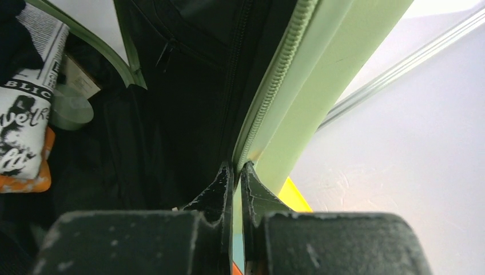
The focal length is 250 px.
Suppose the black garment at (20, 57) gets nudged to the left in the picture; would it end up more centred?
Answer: no
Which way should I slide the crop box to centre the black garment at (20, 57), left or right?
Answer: left
